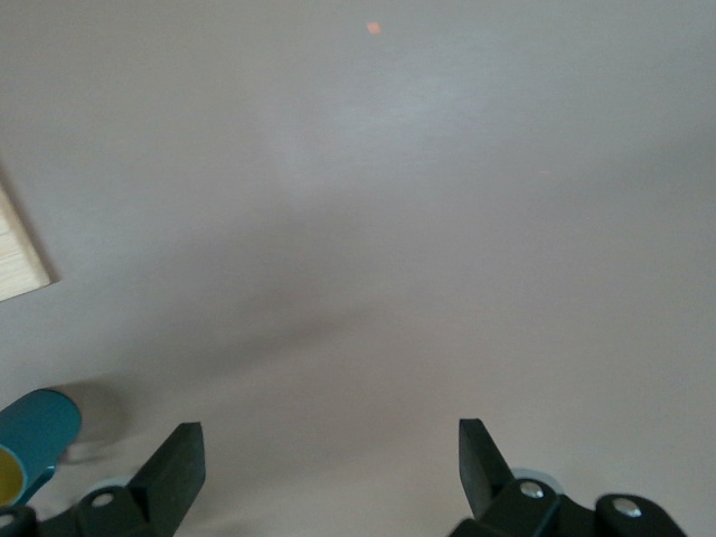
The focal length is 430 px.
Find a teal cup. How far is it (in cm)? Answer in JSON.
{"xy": [40, 424], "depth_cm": 45.6}
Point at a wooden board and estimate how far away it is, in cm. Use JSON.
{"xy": [24, 274], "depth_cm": 45.5}
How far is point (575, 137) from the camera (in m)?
0.456
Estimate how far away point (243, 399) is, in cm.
51.2
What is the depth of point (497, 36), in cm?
43.1
